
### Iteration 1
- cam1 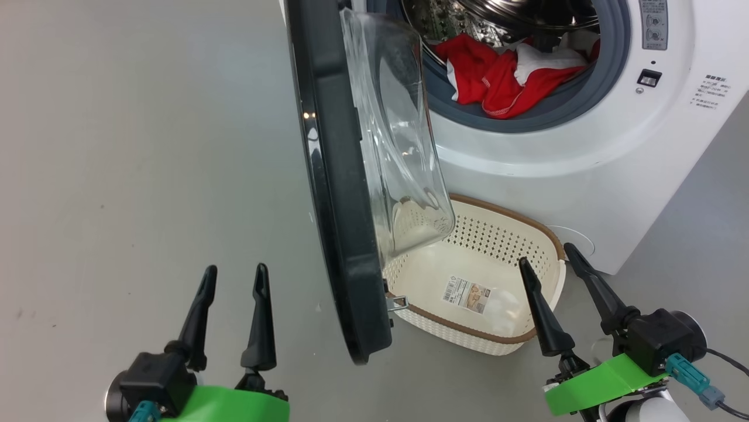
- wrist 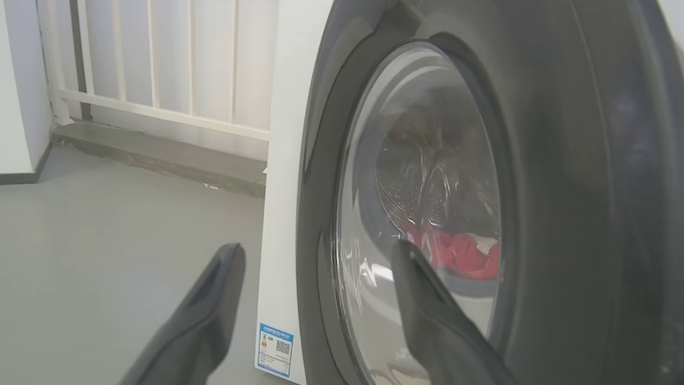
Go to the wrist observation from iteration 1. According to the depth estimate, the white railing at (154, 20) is 142.2cm from the camera.
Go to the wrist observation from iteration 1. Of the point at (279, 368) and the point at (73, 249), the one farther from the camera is the point at (73, 249).

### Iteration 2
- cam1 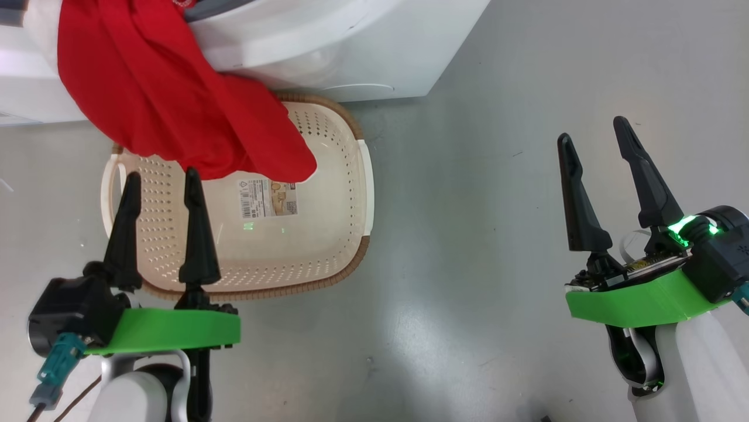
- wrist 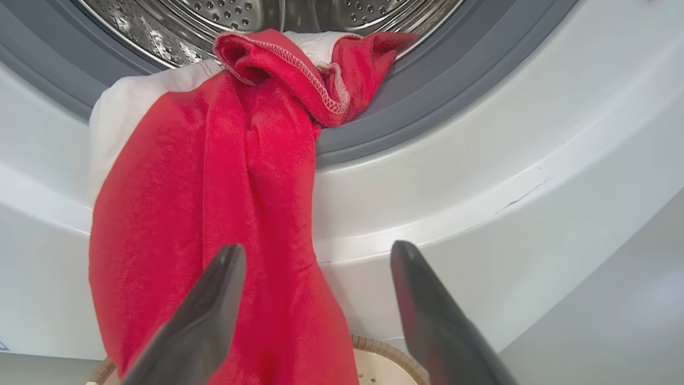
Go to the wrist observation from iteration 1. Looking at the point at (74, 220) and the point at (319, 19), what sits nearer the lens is the point at (319, 19).
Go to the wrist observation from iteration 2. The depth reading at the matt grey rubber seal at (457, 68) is 21.0cm.
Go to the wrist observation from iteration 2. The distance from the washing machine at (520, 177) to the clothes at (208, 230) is 19.5cm.
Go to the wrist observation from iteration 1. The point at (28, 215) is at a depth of 116.1cm.
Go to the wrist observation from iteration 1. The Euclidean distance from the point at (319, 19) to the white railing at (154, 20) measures 125.7cm.
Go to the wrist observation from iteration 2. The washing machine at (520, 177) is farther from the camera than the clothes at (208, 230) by 4.4cm.
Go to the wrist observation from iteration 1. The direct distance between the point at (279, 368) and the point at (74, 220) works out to 93.2cm.
